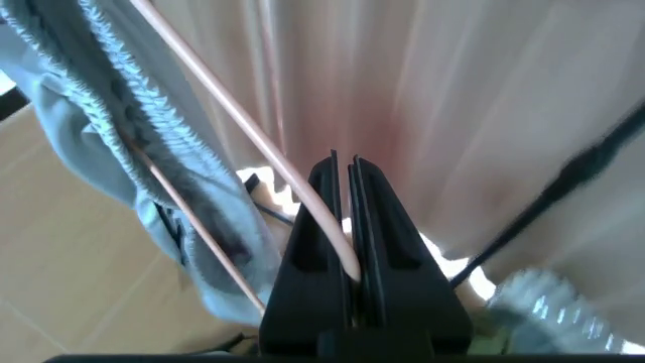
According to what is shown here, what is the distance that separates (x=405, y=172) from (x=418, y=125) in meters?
0.172

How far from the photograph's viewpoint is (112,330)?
102.4 centimetres

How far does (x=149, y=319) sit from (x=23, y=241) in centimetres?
59.6

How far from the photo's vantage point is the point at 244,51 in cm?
75.6

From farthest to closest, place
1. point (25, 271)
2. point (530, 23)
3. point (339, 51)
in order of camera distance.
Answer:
point (25, 271), point (339, 51), point (530, 23)

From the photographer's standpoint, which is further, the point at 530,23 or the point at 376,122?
the point at 376,122

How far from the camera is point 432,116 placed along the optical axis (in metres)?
0.729

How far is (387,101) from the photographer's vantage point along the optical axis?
735 mm

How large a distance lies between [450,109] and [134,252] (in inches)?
43.22

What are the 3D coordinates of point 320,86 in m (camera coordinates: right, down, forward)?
(0.003, -0.226, 0.770)

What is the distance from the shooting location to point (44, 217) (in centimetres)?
122.3

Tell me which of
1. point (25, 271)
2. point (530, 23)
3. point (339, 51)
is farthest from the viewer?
point (25, 271)

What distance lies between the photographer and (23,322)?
1.047 meters

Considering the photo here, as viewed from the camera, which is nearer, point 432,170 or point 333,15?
point 333,15

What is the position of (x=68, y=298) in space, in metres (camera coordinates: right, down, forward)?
(-0.835, 0.387, 1.076)

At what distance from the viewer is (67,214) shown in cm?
122.4

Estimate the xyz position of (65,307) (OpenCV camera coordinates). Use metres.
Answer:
(-0.836, 0.409, 1.064)

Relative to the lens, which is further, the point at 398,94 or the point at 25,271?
the point at 25,271

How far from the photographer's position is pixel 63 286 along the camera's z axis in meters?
1.095

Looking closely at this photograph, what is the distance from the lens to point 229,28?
71.8 cm

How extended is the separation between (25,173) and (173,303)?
2.886 feet

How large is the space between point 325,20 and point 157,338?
1.019 metres

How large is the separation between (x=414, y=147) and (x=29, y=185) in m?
1.474
